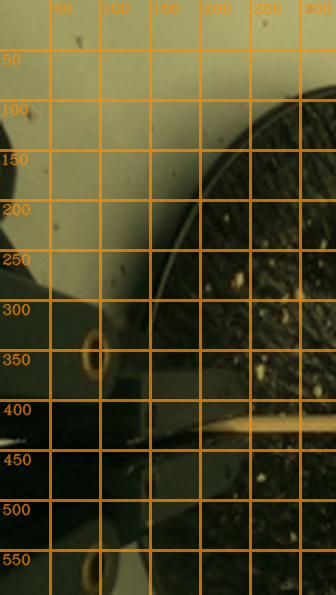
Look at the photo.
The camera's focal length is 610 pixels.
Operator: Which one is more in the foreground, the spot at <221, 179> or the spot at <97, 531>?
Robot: spot at <97, 531>
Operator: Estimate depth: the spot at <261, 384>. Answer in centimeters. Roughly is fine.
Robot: 19
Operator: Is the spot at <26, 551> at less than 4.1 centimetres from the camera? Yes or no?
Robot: no
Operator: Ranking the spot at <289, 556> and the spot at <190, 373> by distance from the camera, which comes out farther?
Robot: spot at <289, 556>
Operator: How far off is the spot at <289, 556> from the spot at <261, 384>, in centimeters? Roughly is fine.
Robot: 6
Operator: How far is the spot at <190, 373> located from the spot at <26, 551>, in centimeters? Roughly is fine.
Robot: 4
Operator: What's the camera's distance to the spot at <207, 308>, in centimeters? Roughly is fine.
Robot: 17
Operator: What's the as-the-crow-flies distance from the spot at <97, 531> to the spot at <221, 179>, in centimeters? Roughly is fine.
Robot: 11
